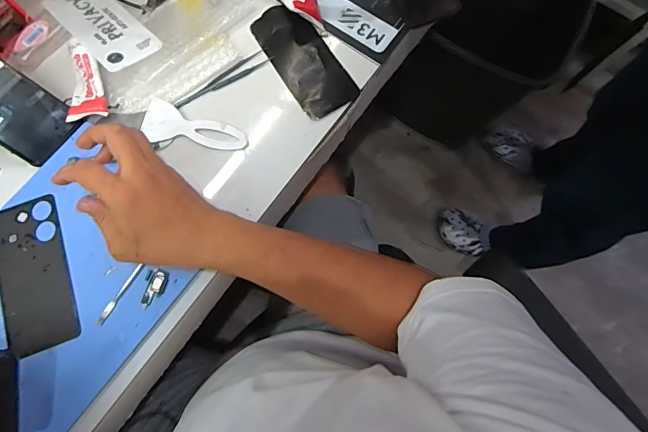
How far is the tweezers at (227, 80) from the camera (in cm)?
51.5
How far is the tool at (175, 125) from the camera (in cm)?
49.7
